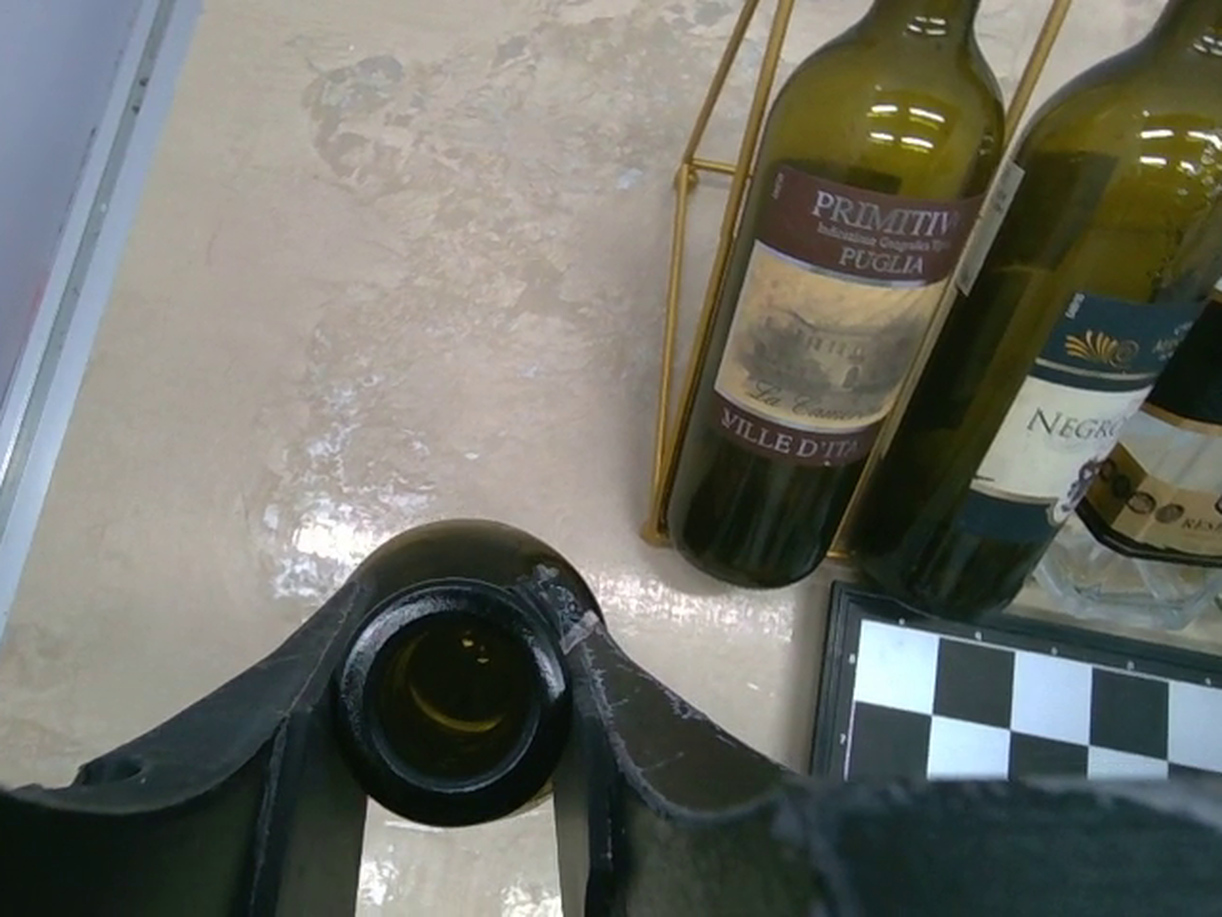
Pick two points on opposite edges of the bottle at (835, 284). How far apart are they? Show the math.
Physical size ≈ 6.9 cm
Edge pixels: (737, 242), (928, 324)
Apparent size = √((928 − 737)² + (324 − 242)²) = 208 px
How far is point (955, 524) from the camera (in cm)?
31.8
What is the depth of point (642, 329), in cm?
41.3
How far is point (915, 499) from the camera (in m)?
0.33
